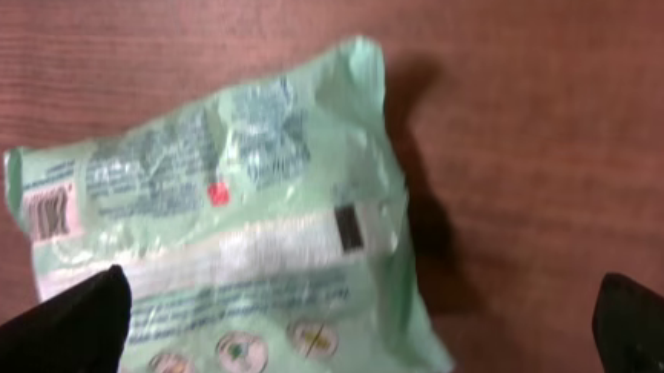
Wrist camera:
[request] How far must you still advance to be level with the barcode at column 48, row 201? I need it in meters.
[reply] The barcode at column 48, row 201: 0.045 meters.
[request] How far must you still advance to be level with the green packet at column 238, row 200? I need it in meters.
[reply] The green packet at column 238, row 200: 0.027 meters.
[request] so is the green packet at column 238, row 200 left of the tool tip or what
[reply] yep
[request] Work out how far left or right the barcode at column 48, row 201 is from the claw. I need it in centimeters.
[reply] For the barcode at column 48, row 201: 8.9 centimeters left.
